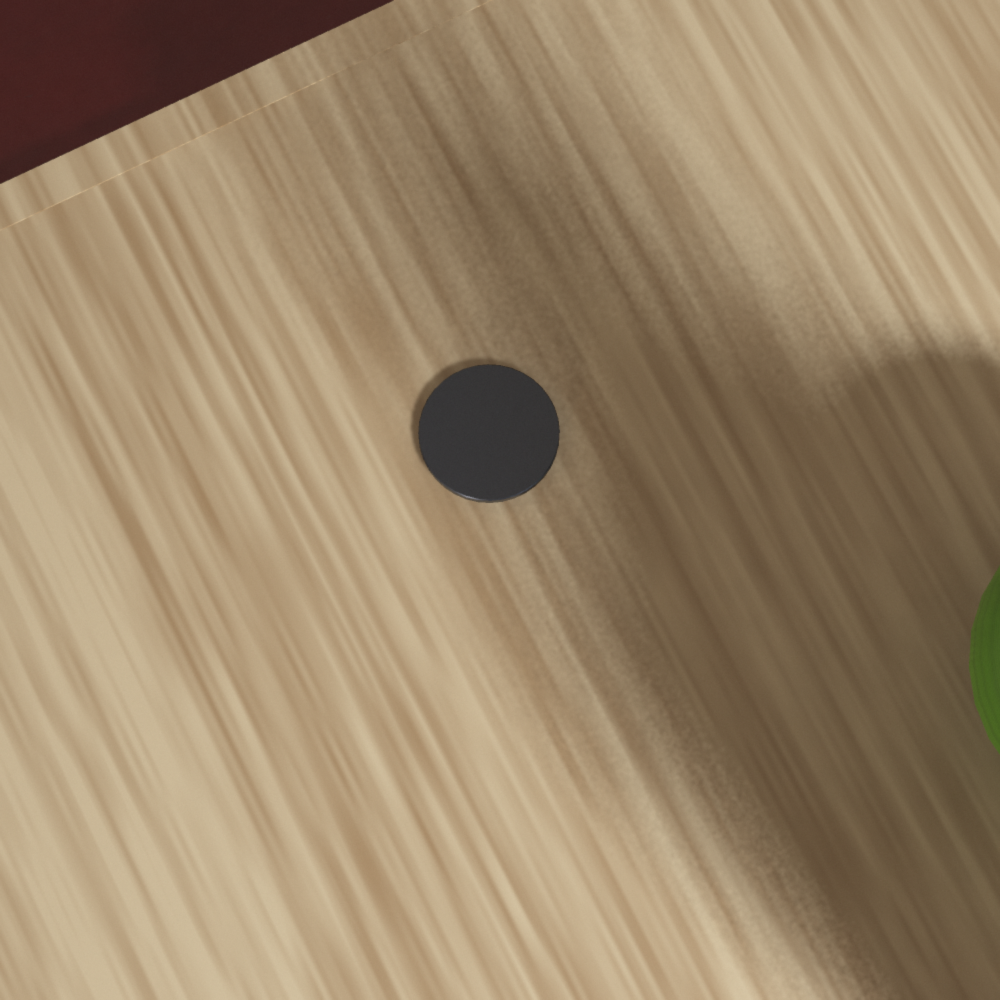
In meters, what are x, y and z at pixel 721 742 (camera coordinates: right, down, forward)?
(0.039, 0.042, 0.493)

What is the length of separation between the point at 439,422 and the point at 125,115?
2.753ft

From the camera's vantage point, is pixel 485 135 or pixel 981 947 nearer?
pixel 981 947

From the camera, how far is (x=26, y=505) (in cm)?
50.3

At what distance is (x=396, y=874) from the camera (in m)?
0.49

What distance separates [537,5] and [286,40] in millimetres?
805

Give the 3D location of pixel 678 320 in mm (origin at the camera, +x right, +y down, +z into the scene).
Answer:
(32, -33, 511)

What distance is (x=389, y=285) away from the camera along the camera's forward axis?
51.3 cm

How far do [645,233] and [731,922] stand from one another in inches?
4.95

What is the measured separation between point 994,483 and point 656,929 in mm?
100

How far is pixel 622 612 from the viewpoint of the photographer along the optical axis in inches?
19.61

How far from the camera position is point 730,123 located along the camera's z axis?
1.708ft

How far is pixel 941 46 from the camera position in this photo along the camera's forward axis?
1.720ft

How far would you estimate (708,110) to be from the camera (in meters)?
0.52

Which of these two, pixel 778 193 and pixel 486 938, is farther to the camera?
pixel 778 193

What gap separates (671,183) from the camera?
51.8cm
